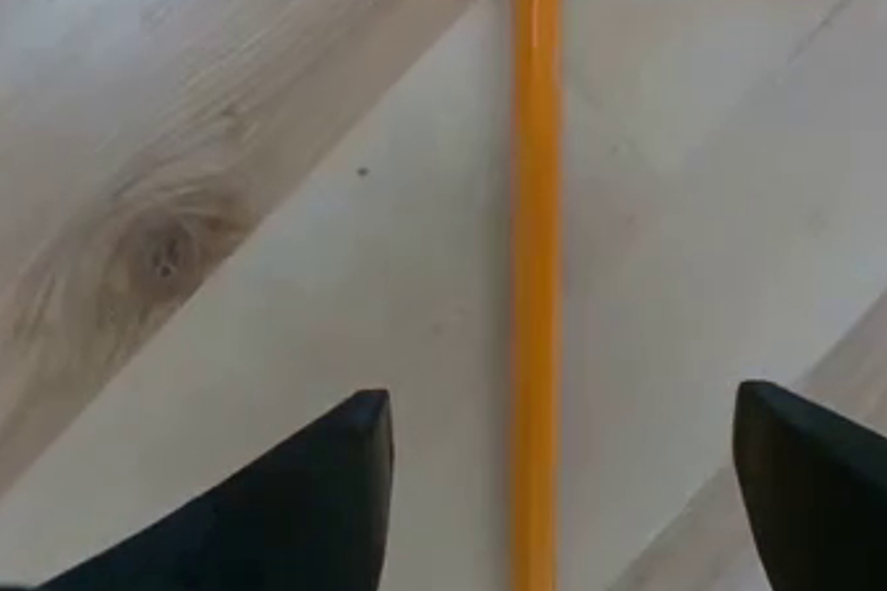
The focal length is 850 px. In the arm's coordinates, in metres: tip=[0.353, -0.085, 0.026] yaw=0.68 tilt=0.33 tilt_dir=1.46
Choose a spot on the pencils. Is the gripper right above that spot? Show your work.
Pencils: pixel (535, 268)
Going straight down, the gripper lands at: (498, 368)
Gap right in the picture ≈ 0.006 m
Gap up in the picture ≈ 0.017 m
Picture right, in the arm's axes = (cos(yaw), sin(yaw)) = (cos(0.68), sin(0.68)) = (0.778, 0.629)
Picture up, in the arm's axes = (-sin(yaw), cos(yaw)) = (-0.629, 0.778)
Move = gap right × picture right + gap up × picture up = 0.006 × (0.778, 0.629) + 0.017 × (-0.629, 0.778) = (-0.006, 0.017) m
Goal = tip + move = (0.353, -0.085) + (-0.006, 0.017) = (0.347, -0.068) m
Distance to move = √((-0.006)² + 0.017²) = 0.018 m
Lined up (within 0.02 m)? 0.018 < 0.02, so yes
